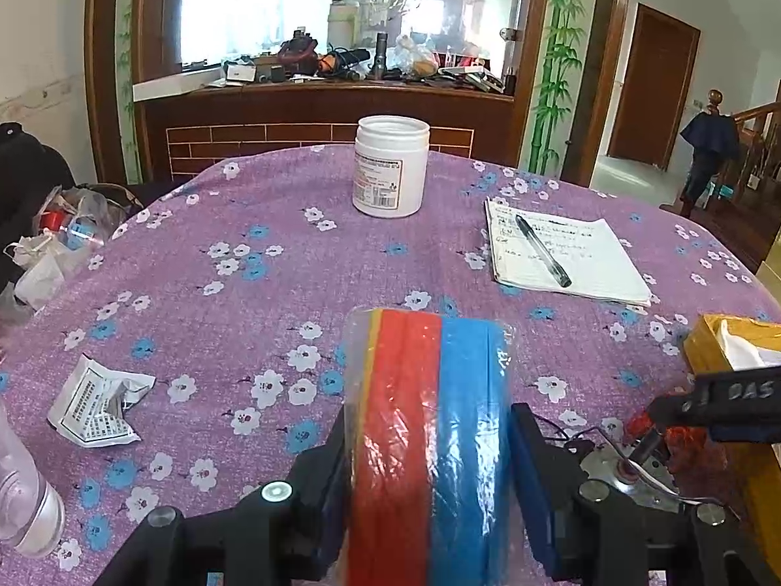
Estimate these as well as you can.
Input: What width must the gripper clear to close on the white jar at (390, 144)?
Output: 8.1cm
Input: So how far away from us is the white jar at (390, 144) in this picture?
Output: 40.6cm
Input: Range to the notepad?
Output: 41.0cm
